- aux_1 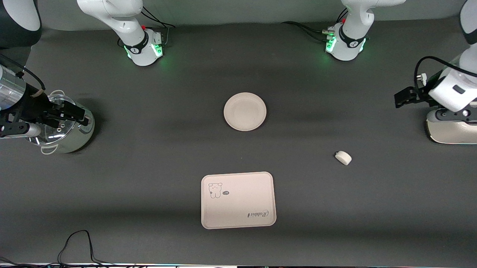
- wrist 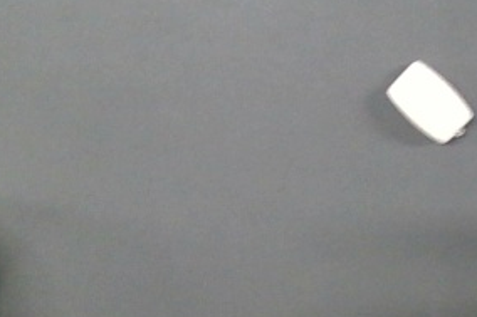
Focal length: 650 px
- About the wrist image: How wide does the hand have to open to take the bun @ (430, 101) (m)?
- 0.042 meters
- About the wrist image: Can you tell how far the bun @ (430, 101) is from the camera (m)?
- 0.489 meters
